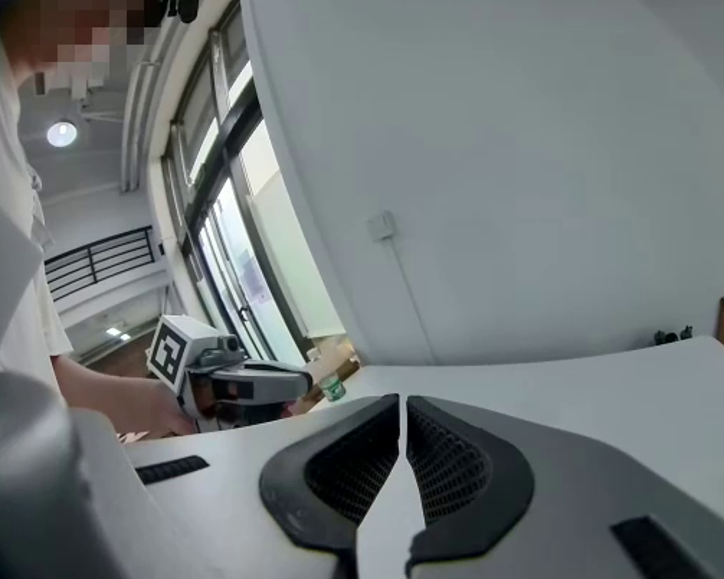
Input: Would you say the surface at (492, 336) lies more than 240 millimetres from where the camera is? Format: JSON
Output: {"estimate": true}
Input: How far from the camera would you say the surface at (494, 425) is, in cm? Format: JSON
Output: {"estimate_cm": 6.1}
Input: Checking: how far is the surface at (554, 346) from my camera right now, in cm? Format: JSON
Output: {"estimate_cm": 47.2}
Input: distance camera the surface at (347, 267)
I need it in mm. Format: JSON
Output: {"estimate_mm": 831}
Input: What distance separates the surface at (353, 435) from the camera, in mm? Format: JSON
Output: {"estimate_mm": 72}
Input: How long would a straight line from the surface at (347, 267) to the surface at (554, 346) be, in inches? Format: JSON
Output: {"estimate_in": 29.6}
